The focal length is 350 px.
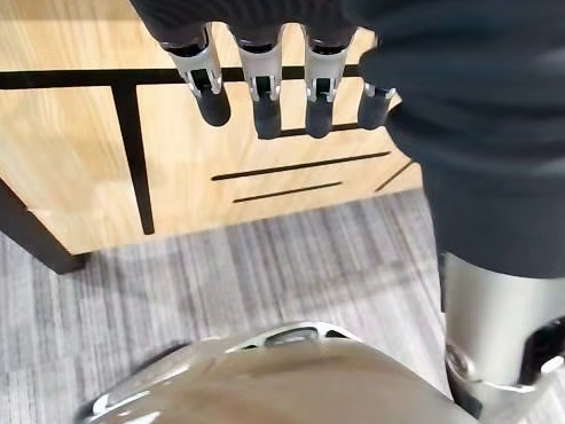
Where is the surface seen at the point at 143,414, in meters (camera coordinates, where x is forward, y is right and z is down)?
(0.167, -0.065, 0.095)

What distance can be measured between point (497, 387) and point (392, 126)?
0.074 meters

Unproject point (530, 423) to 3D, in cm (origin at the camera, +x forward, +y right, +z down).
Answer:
(69.7, 52.3, 44.7)

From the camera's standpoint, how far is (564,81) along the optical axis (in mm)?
40

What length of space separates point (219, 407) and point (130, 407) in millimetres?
98

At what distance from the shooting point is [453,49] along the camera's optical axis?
0.148ft

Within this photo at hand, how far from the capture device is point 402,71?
52 millimetres

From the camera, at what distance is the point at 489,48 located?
0.042 m

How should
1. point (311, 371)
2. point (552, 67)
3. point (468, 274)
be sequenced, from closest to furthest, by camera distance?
1. point (552, 67)
2. point (468, 274)
3. point (311, 371)

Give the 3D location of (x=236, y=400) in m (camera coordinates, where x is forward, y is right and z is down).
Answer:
(0.113, -0.015, 0.061)

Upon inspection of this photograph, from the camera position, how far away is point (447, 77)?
1.86 inches

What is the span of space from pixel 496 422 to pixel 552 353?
0.160ft

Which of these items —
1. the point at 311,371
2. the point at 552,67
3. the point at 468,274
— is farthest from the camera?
the point at 311,371

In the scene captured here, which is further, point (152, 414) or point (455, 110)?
point (152, 414)

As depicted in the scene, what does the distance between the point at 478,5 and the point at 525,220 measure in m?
0.034

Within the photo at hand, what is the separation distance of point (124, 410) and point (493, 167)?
201 millimetres

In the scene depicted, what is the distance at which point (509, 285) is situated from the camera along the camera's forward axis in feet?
0.213

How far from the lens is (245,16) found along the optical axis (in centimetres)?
6.9

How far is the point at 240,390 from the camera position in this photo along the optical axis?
0.388 feet

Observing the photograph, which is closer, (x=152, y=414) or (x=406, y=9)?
(x=406, y=9)

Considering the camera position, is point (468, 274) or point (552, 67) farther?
point (468, 274)

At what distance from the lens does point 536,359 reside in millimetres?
77

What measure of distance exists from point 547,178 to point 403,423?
11.3 cm
